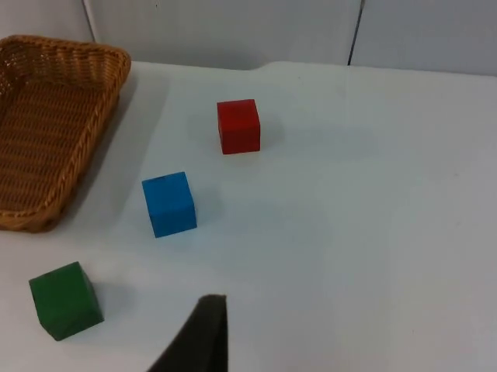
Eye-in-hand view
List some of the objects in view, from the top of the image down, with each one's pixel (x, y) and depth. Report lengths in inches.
- brown wicker basket: [57, 97]; 26.1 in
- red cube: [238, 121]; 23.1 in
- blue cube: [169, 200]; 20.4 in
- green cube: [66, 302]; 17.7 in

